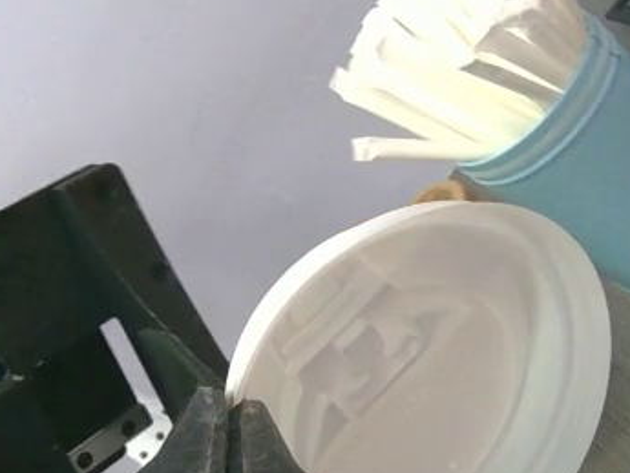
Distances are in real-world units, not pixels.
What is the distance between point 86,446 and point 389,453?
0.136 meters

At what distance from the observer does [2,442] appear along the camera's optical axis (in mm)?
239

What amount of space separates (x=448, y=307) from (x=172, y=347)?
0.336 ft

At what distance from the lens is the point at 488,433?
0.180 metres

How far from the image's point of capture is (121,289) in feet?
0.821

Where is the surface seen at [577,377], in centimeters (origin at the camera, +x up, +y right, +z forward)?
(-3.2, 5.9, 18.1)

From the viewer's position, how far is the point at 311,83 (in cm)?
79.6

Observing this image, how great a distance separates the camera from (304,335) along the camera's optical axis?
15.2 cm

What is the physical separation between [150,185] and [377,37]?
14.79 inches

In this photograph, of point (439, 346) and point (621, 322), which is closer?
point (439, 346)

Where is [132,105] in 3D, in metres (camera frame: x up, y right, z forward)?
(0.124, -0.175, 0.755)

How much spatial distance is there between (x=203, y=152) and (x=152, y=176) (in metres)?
0.056

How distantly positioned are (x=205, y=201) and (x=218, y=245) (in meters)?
0.050

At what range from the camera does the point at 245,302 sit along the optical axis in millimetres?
853

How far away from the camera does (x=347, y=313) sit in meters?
0.156

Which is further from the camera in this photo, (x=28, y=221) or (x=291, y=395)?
(x=28, y=221)

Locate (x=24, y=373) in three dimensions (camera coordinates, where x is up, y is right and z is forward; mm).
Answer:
(-44, -94, 245)

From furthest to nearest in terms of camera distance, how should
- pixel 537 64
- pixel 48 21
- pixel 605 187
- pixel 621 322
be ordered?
pixel 48 21
pixel 621 322
pixel 605 187
pixel 537 64

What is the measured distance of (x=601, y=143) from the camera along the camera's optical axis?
43.4 centimetres

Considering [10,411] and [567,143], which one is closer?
[10,411]

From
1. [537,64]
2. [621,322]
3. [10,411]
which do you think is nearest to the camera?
[10,411]

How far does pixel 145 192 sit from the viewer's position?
2.585 feet

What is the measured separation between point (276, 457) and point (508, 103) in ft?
1.210
